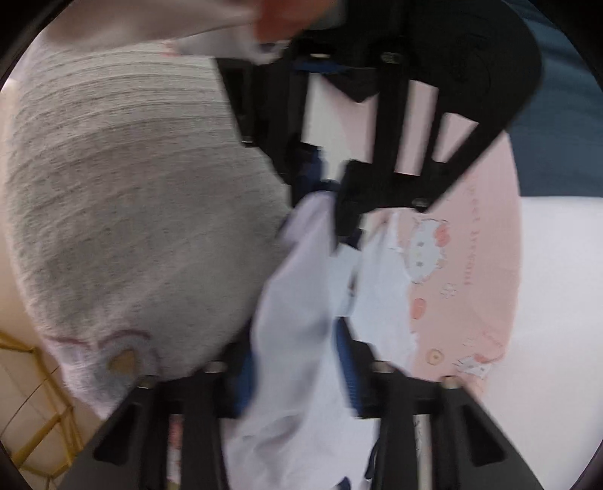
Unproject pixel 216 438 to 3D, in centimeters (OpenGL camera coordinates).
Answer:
(-2.2, -4.8, -4.4)

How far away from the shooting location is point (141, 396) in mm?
53

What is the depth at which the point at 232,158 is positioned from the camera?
12.9 cm

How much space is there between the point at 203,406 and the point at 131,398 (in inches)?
1.08

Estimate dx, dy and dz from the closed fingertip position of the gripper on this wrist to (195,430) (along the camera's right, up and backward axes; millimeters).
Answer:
(-30, -11, 84)

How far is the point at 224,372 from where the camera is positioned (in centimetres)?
7.4

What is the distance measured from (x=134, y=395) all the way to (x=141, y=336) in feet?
0.10

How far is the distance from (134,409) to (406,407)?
0.284 ft

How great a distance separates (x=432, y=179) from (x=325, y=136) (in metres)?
0.20

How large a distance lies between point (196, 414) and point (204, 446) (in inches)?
0.48

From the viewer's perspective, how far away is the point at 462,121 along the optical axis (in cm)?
34.2

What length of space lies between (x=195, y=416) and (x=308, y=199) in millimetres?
118

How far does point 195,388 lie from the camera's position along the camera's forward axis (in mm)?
61

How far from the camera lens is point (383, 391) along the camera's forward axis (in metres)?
0.07

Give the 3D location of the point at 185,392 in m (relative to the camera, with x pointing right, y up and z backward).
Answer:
(-0.037, -0.044, -0.059)

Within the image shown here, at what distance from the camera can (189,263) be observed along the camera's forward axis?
0.335ft

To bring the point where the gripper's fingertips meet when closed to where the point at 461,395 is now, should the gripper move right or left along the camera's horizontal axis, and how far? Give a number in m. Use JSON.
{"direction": "right", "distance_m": 0.053}

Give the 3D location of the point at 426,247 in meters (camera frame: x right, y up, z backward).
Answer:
(0.282, 0.022, -0.464)

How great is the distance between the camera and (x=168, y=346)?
87 mm

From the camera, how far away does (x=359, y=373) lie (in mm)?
74
